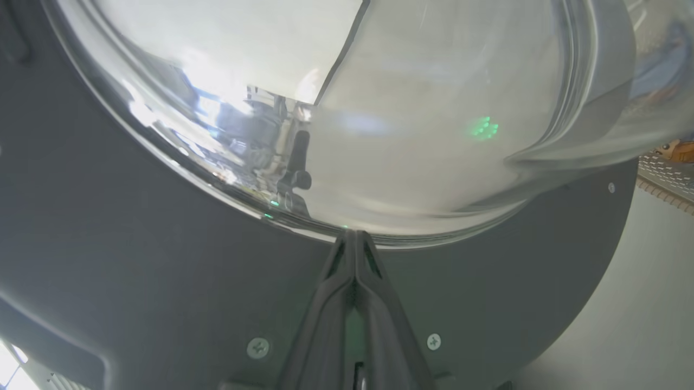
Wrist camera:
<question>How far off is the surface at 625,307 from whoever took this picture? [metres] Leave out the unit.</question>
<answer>0.355</answer>
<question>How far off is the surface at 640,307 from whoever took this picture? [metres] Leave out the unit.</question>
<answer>0.340</answer>
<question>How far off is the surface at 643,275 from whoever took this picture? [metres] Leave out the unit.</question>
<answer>0.342</answer>
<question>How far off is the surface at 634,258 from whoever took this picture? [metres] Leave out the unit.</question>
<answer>0.354</answer>
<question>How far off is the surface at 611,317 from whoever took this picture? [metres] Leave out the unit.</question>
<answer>0.369</answer>
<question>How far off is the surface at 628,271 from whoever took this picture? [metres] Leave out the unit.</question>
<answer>0.359</answer>
